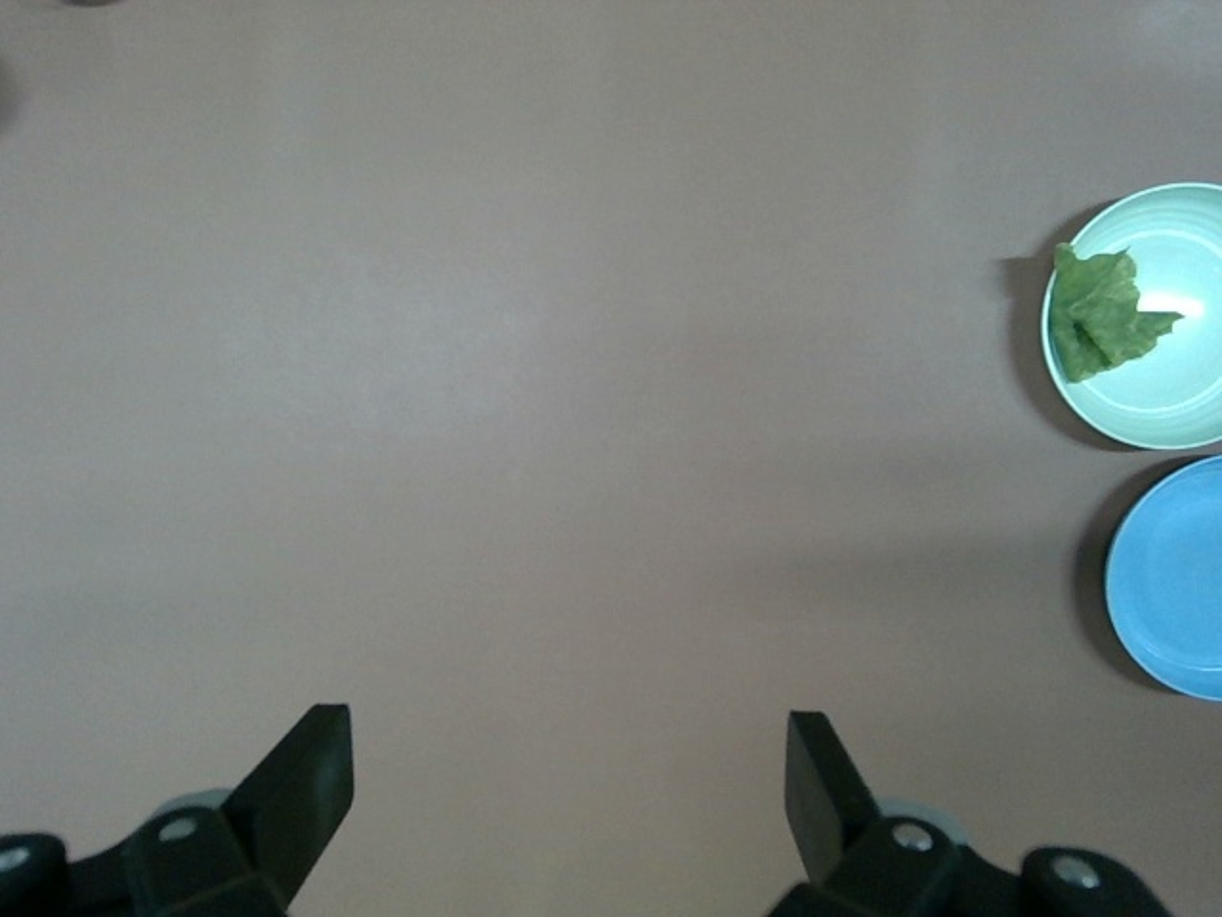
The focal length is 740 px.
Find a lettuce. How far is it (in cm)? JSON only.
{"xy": [1106, 316], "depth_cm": 55.0}
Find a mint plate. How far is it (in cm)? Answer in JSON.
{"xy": [1184, 392], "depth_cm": 57.9}
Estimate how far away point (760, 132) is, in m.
0.580
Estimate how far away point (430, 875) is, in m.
0.657
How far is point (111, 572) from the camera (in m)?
0.642
